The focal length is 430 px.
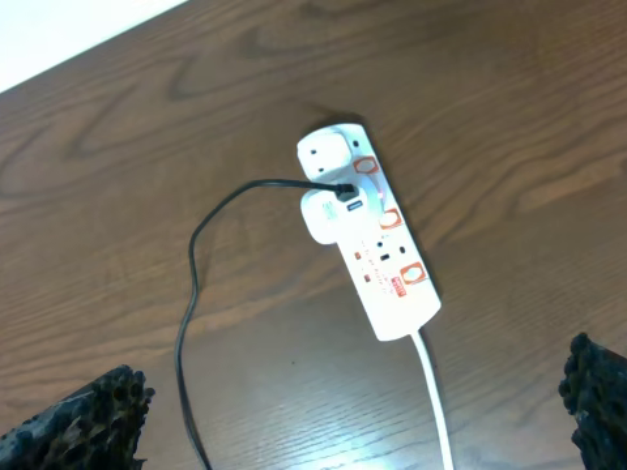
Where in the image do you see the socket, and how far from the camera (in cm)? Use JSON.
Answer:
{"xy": [372, 259], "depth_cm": 38.7}

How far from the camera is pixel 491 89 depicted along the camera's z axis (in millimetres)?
403

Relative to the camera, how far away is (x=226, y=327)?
437mm

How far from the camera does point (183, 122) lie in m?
0.464

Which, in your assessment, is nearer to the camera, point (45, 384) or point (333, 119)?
point (333, 119)

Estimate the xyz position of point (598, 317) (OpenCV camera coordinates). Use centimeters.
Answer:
(25.8, 7.5, 36.7)

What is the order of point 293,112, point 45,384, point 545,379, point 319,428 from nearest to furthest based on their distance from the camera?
point 545,379, point 319,428, point 293,112, point 45,384

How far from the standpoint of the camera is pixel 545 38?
39.5 centimetres

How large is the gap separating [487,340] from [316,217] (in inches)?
7.72

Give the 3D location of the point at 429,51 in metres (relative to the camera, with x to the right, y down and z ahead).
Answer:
(0.117, -0.184, 0.417)

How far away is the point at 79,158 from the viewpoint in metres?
0.486

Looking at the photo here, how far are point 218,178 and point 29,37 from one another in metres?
0.243

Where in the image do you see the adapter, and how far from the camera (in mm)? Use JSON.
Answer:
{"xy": [331, 217], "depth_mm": 364}

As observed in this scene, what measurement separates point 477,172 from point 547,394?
21.4cm

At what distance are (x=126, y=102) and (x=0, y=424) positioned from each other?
1.244 feet

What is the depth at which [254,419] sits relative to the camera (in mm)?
424

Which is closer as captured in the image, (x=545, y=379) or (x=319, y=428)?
(x=545, y=379)

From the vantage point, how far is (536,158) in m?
0.390

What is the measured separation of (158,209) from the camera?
462mm
